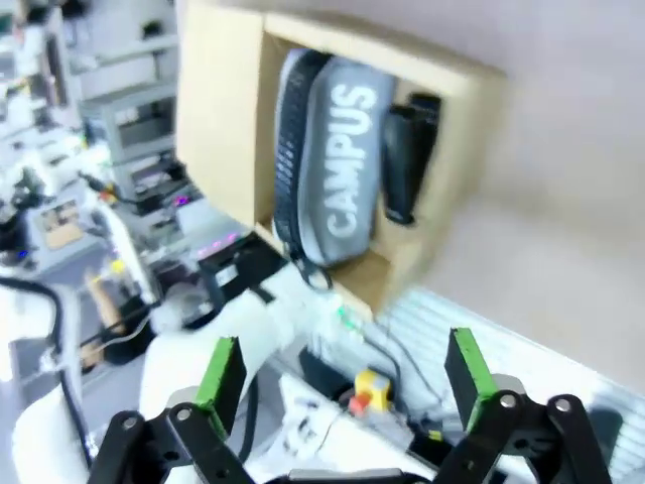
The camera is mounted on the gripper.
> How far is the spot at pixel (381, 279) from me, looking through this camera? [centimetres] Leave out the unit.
38.1
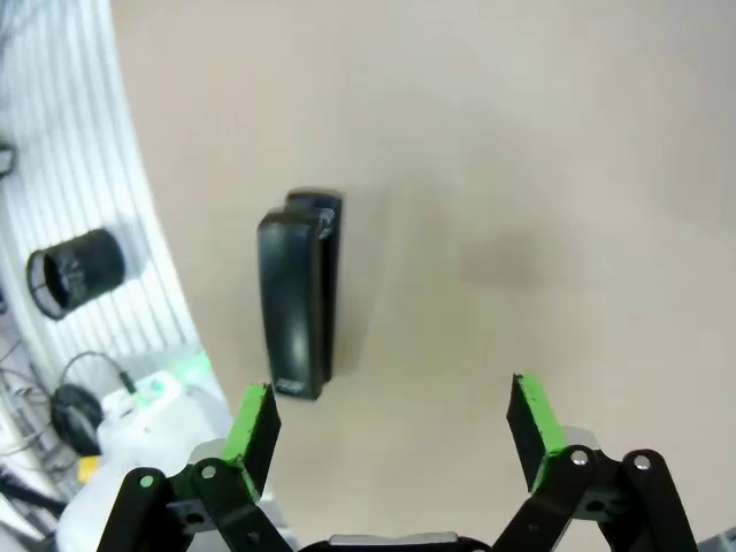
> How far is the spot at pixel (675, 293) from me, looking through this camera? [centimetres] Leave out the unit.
21.5
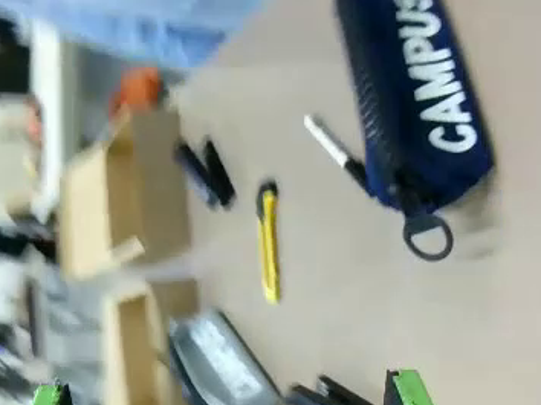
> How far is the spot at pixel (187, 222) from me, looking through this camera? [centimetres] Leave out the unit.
90.1
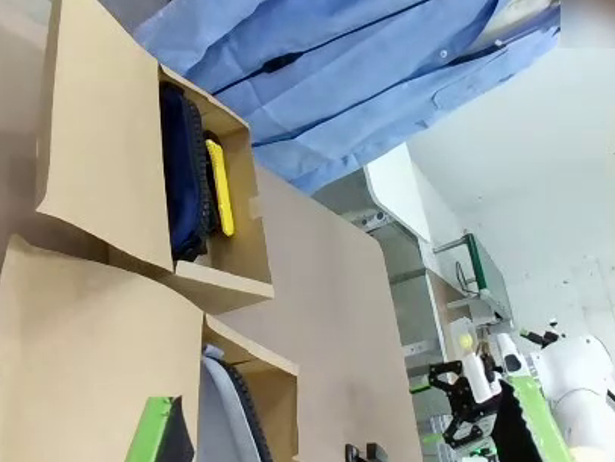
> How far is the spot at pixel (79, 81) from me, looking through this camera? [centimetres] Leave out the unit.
39.8
